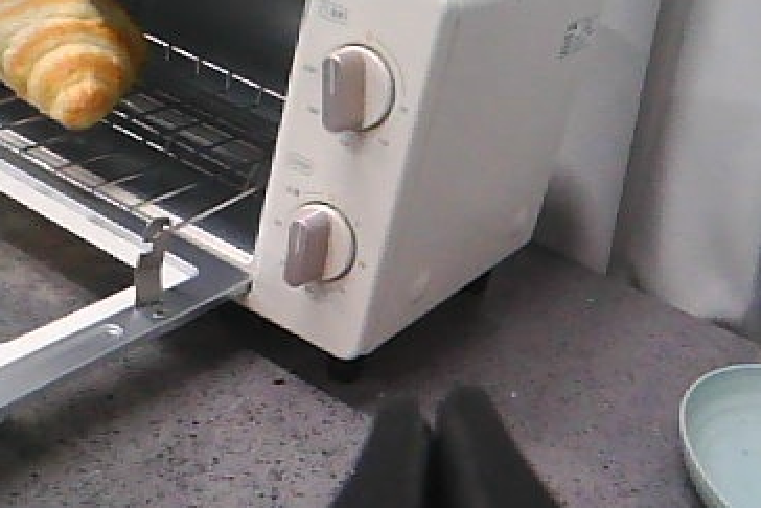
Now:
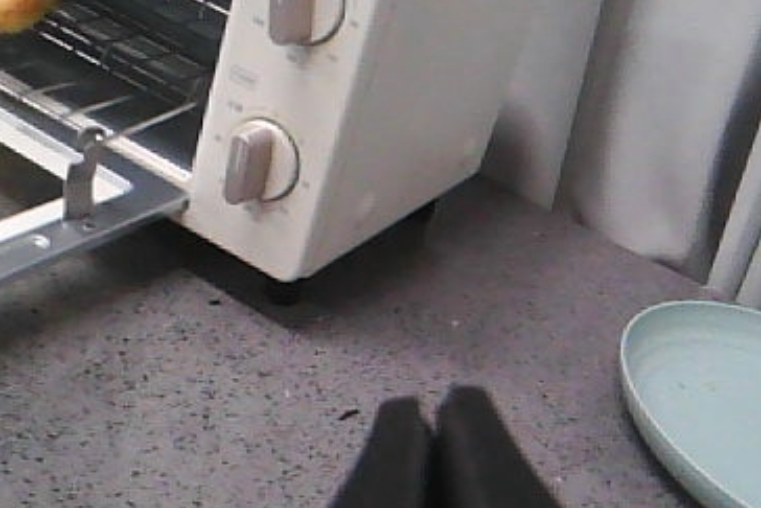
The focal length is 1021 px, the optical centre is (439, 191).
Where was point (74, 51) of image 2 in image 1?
[142, 140]
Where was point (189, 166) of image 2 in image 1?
[251, 249]
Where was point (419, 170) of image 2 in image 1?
[472, 243]
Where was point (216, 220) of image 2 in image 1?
[278, 302]
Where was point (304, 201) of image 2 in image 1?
[361, 281]
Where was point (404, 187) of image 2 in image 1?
[459, 260]
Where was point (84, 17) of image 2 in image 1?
[151, 108]
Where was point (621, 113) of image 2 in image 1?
[671, 176]
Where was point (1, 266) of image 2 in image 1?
[78, 356]
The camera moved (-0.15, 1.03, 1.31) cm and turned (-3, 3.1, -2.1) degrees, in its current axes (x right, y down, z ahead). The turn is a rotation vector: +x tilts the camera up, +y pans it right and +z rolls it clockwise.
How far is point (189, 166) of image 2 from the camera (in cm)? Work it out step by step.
In image 1: (251, 249)
Lens distortion: small
Without the rotation = (251, 249) rotated by (3, -3.1, 2.1) degrees = (193, 188)
Disparity in y = 188 − 166 = 22 px
Pixels from centre = 188 − 191 = -3 px
Depth = (focal length × move down − pixels from centre × move ahead) ÷ disparity = (1021 × 1.03 − (-3) × 1.31) ÷ 22 = (1051.63 − (-3.93)) ÷ 22 = 1055.56 ÷ 22 = 48.0 cm
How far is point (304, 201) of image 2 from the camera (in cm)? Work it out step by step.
In image 1: (361, 281)
Lens distortion: small
Without the rotation = (361, 281) rotated by (3, -3.1, 2.1) degrees = (303, 224)
Disparity in y = 224 − 201 = 23 px
Pixels from centre = 224 − 191 = 33 px
Depth = (focal length × move down − pixels from centre × move ahead) ÷ disparity = (1021 × 1.03 − 33 × 1.31) ÷ 23 = (1051.63 − 43.23) ÷ 23 = 1008.4 ÷ 23 = 43.8 cm
